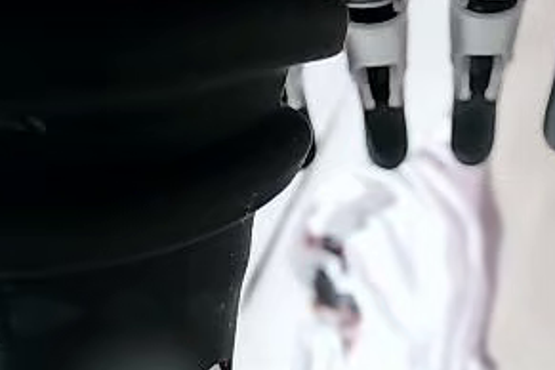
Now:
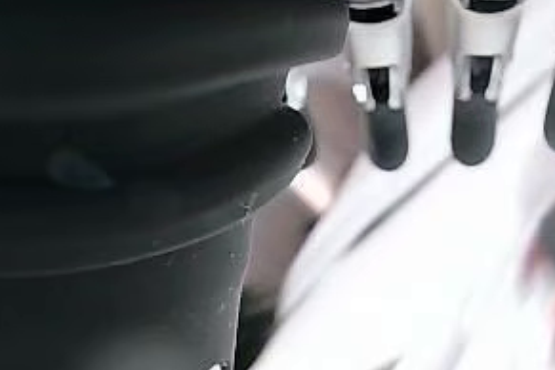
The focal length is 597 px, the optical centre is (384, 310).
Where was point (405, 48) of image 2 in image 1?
on the gripper
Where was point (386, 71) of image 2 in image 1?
on the gripper
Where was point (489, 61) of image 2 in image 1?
on the gripper
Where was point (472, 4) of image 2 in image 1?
on the gripper
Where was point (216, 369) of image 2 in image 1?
on the gripper
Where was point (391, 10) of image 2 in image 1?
on the gripper
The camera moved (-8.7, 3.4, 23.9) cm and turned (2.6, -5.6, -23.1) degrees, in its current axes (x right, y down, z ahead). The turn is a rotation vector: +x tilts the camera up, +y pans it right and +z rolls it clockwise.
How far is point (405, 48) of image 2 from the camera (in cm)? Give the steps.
In image 1: it moves with the camera, so can't triangulate
Depth ≈ 13.4 cm
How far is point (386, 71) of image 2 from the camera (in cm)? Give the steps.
In image 1: it moves with the camera, so can't triangulate
Depth ≈ 13.9 cm
